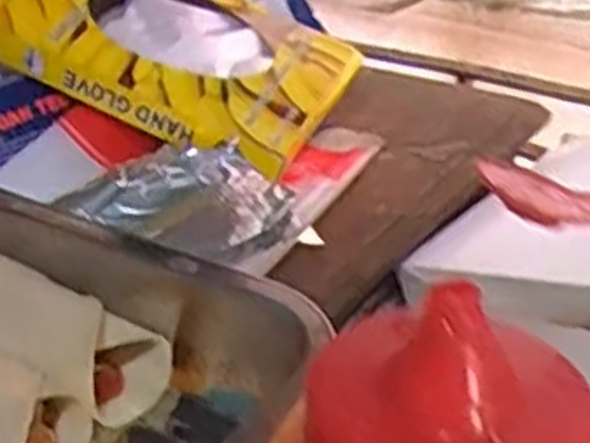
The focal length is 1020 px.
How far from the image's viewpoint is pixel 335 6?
0.743 meters

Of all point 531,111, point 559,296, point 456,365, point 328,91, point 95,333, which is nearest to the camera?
point 456,365

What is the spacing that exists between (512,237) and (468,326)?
0.335 meters

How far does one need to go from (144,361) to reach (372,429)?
0.194 metres

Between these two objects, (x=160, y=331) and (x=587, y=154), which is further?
(x=587, y=154)

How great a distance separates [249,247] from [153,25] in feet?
0.517

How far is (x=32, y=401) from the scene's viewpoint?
1.098 feet

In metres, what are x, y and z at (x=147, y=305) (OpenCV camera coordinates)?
(-0.056, 0.032, 0.386)

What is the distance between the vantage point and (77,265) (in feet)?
1.306

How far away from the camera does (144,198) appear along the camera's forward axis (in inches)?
18.87

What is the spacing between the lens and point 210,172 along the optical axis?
0.486m

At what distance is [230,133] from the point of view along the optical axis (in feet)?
1.649

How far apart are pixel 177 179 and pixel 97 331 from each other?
13.8 centimetres

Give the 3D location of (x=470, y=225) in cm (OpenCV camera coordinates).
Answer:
(8.9, 0.2, 52.6)

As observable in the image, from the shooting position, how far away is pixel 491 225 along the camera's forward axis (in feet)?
1.734

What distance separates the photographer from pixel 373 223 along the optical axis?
495mm

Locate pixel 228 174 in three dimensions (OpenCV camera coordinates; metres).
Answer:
(-0.032, -0.022, 0.484)

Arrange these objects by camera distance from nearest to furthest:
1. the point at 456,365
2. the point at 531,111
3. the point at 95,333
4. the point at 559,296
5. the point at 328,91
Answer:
the point at 456,365
the point at 95,333
the point at 559,296
the point at 328,91
the point at 531,111

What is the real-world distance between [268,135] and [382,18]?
0.284 metres

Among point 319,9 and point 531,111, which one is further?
point 319,9

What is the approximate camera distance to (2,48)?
1.693 ft

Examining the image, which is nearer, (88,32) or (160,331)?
(160,331)

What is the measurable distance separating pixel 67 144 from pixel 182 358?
0.178 meters
